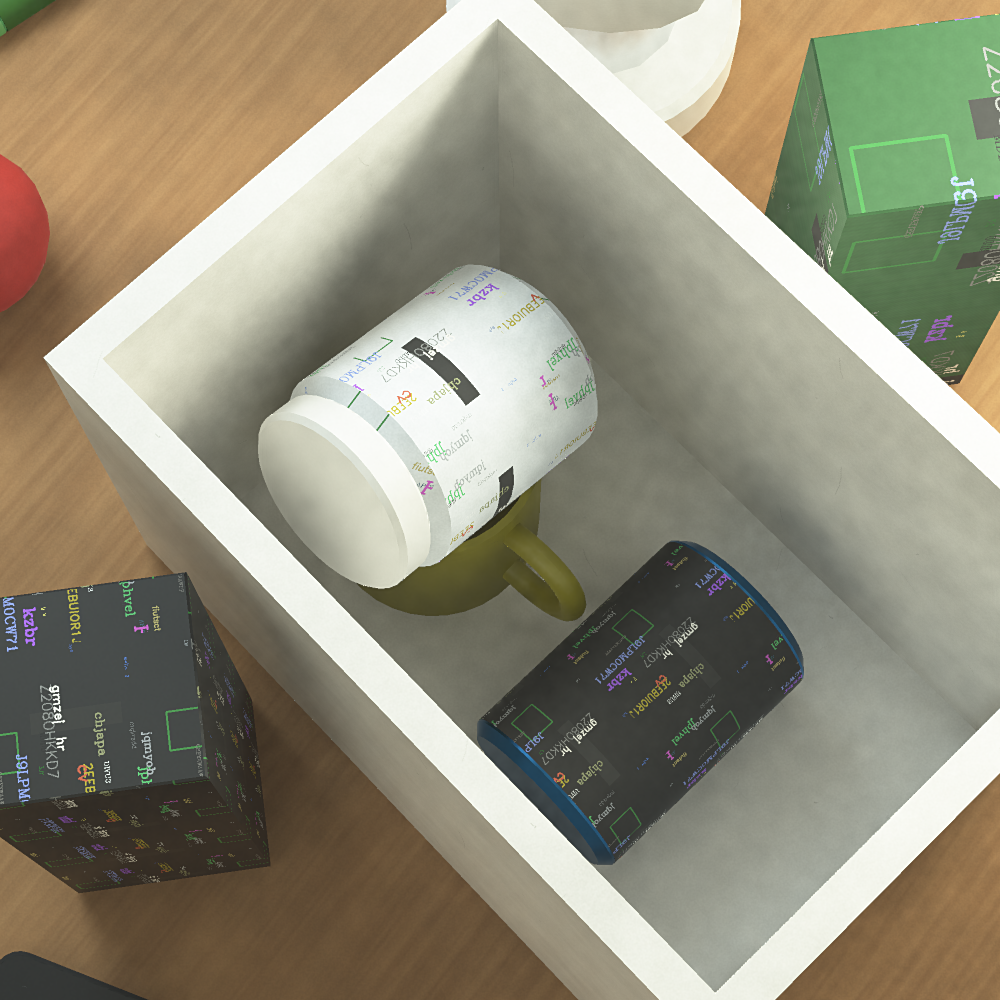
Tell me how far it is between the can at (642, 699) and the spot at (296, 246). 20.9 centimeters
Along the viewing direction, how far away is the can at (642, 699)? 84.9 centimeters
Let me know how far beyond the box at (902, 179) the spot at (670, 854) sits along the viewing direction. 12.8 centimeters
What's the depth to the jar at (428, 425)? 77.0 centimeters
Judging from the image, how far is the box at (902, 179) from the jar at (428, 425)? 17.9 centimeters
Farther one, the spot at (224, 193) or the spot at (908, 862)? The spot at (224, 193)
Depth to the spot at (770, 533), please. 94.4 centimeters
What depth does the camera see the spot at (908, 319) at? 88.0 centimeters
